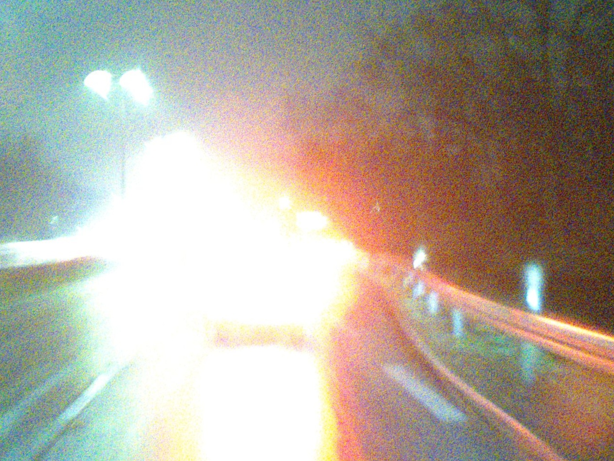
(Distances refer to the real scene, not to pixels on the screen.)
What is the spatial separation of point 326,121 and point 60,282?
32040mm

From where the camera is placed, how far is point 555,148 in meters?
20.6

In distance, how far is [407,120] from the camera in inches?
1165

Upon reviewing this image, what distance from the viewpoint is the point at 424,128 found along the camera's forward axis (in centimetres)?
2997

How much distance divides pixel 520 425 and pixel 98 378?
4373mm

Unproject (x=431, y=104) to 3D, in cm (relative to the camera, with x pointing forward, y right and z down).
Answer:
(2630, 413, -398)

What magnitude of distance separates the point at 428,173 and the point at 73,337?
19.8 meters

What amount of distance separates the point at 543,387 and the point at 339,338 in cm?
376

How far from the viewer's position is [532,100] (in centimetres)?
2371

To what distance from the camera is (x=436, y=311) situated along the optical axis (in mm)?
16481

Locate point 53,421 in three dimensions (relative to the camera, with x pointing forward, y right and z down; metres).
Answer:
(6.48, -2.15, 1.54)

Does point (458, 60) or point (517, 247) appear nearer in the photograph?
point (517, 247)

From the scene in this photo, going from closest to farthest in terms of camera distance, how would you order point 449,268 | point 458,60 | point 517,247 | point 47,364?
point 47,364 < point 517,247 < point 458,60 < point 449,268

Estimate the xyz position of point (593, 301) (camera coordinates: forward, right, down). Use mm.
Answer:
(12836, 4590, 1088)

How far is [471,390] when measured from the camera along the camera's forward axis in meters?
8.18

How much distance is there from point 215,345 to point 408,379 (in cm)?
362

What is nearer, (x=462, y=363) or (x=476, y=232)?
(x=462, y=363)

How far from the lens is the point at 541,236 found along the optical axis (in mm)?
17049

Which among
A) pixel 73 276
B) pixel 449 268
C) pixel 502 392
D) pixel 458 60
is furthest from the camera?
pixel 449 268

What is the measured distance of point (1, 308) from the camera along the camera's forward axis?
15682 millimetres

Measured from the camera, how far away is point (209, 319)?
11.3 meters

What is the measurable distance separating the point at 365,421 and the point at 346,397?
1.02 m

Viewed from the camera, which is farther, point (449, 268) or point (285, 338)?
point (449, 268)
